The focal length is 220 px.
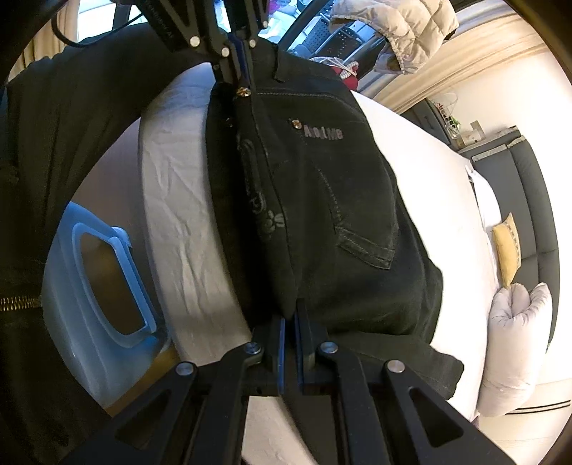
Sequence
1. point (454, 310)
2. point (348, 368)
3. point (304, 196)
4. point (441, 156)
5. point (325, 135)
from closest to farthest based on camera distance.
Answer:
point (348, 368) → point (304, 196) → point (325, 135) → point (454, 310) → point (441, 156)

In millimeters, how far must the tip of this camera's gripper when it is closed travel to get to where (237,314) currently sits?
36

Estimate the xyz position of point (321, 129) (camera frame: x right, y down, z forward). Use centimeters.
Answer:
(3.1, -10.4, 17.1)

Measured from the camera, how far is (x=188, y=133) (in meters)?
0.149

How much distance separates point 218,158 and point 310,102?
0.103 metres

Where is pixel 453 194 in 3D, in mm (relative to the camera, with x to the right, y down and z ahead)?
(576, -188, 582)

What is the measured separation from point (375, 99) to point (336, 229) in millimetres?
1729

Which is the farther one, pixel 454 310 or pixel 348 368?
pixel 454 310

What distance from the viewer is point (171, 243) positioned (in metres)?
0.143

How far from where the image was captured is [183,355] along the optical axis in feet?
0.461

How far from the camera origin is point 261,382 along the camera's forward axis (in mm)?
62

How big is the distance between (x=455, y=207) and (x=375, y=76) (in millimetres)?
1308

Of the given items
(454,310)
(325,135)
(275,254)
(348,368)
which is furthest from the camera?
(454,310)

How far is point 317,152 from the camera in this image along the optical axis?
0.160 meters

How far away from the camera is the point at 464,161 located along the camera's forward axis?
3.482 feet

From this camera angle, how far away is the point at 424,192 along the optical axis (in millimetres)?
402

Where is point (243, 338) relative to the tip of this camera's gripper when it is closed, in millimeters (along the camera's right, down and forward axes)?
(-30, 25, 11)

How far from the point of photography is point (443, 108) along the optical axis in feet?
4.118

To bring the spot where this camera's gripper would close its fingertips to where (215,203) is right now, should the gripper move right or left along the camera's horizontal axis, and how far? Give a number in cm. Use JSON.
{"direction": "left", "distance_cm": 5.0}

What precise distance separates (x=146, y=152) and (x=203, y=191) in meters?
0.072

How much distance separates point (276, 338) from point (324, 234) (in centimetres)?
8.1

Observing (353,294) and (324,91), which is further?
(324,91)

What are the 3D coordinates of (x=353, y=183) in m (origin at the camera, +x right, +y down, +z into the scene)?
(0.055, -0.054, 0.170)

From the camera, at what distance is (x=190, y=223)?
143 mm

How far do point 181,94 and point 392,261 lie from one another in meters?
0.248

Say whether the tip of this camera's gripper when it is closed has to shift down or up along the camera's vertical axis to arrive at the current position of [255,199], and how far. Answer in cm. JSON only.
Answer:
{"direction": "up", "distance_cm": 6.2}

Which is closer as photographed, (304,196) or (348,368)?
(348,368)
